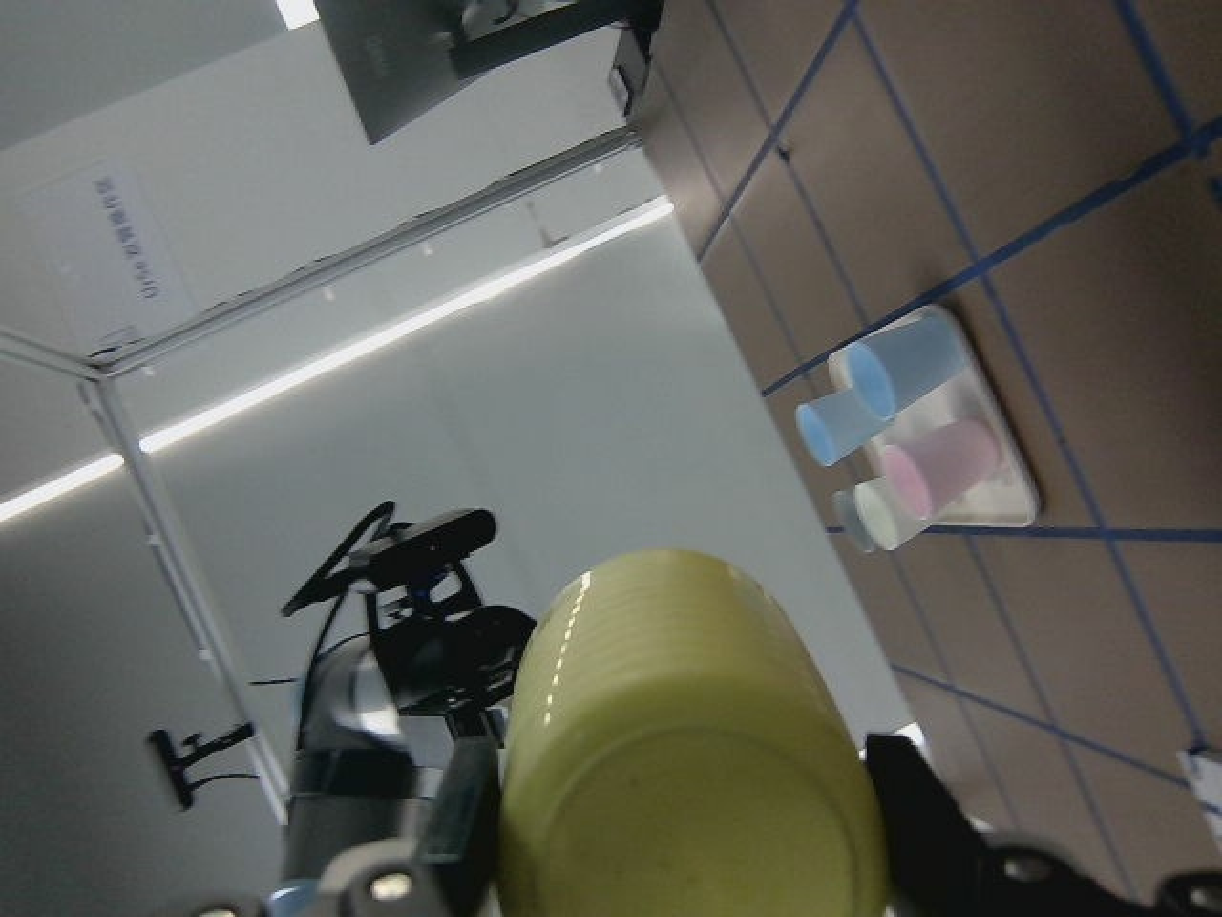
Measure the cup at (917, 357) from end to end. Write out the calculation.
Actual span ≈ 9.6 cm
Edges: (856, 388), (957, 338)
Span in the image = √((957 - 856)² + (388 - 338)²) = 113 px
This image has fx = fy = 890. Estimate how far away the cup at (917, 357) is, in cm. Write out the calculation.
Depth = focal length · actual span / span in the image = 890 · 9.6 / 113 = 75.6 cm
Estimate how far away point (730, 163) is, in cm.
111.2
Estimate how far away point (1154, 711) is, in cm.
77.3
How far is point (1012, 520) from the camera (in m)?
0.840
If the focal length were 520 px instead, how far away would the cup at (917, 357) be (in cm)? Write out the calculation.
Depth = focal length · actual span / span in the image = 520 · 9.6 / 113 = 44.2 cm
